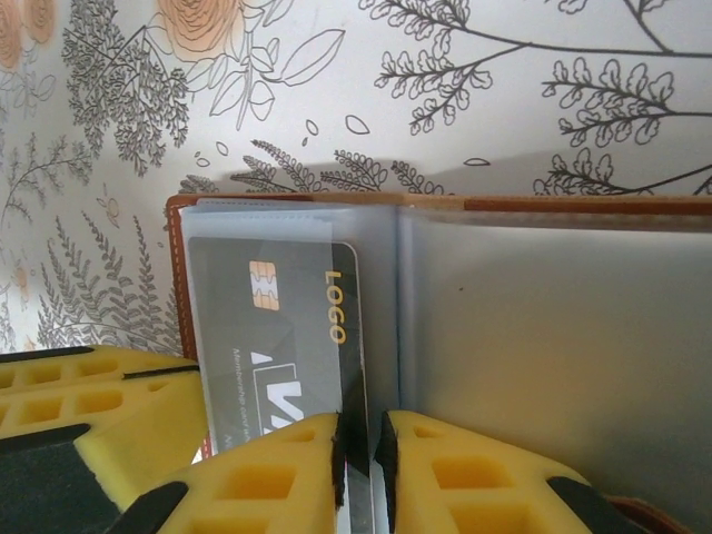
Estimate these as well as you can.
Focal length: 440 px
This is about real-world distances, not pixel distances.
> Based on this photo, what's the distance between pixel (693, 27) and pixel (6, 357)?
About 174 mm.
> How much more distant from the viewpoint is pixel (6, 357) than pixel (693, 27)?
About 64 mm.
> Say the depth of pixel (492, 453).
About 71 mm.
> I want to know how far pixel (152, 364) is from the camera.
About 130 mm.
